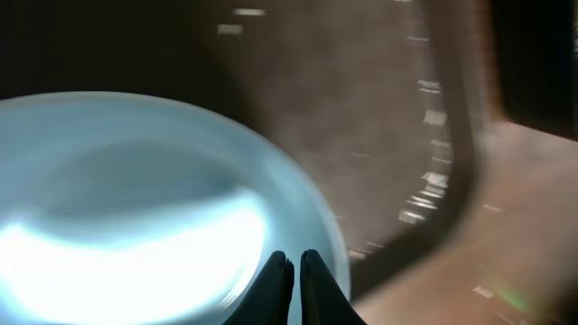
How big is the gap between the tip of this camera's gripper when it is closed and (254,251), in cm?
3.3

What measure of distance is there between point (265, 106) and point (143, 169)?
50 millimetres

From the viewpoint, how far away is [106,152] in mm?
99

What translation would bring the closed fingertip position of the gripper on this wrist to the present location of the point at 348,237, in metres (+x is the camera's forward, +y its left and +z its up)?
(0.047, -0.029, -0.003)

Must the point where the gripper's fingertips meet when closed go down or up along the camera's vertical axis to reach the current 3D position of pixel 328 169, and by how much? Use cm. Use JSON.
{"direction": "up", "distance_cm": 3.1}

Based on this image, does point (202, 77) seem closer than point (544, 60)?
Yes

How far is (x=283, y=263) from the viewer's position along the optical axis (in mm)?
83

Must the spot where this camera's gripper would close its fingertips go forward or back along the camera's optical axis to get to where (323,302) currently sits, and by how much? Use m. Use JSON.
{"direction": "back", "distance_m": 0.034}

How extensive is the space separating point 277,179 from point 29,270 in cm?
9.2

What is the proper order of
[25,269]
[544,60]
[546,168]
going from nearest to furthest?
1. [25,269]
2. [544,60]
3. [546,168]

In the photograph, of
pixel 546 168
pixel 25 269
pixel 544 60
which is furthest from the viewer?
pixel 546 168

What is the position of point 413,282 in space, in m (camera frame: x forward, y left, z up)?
(0.168, -0.070, -0.069)

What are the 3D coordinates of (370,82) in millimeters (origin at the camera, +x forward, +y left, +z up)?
(126, -34, 34)

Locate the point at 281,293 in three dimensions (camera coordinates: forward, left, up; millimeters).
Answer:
(69, 2, -31)

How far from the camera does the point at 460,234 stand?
0.170 meters

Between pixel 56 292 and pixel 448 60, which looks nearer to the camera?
pixel 56 292

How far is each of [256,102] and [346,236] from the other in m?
0.077

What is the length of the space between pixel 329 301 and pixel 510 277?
204mm

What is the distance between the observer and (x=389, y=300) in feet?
0.540

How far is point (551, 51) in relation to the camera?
0.413 ft

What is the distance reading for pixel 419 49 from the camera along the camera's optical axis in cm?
12.9

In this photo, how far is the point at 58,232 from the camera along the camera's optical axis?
0.100 metres

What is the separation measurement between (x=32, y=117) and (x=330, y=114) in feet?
0.338

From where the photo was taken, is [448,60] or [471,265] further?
[471,265]

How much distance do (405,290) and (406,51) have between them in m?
0.129

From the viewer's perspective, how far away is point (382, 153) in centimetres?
13.7

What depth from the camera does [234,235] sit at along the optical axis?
12.0cm
